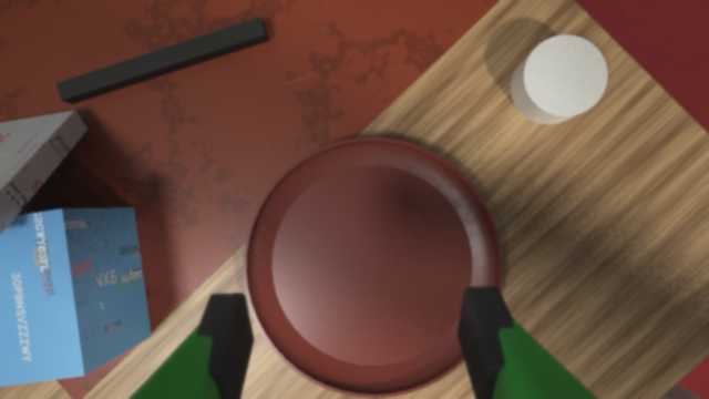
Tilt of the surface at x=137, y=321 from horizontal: 90°
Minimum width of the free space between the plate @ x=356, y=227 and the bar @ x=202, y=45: 69 mm
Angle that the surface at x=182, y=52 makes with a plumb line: 90°
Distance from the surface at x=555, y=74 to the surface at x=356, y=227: 127 mm
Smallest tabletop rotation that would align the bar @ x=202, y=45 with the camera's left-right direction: 16°
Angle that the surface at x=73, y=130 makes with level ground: 90°
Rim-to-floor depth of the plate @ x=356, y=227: 9 mm
